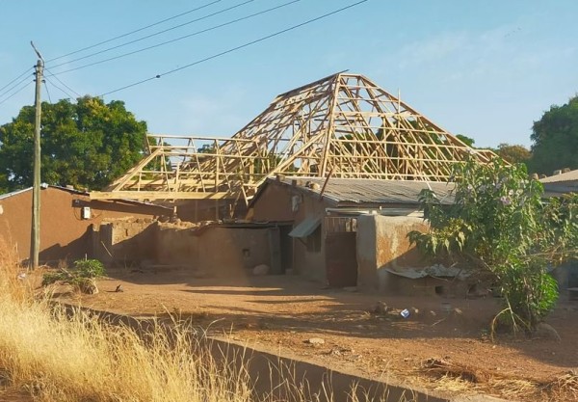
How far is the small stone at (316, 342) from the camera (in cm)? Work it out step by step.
Opposite edges: (306, 341), (324, 341)
Physical size ~ 22.0 cm
Size in pixels = 324 - 306 = 18 px
Focal length ~ 700 px
Depth = focal length * physical size / size in pixels = 700 * 22.0 / 18 = 855.6 cm
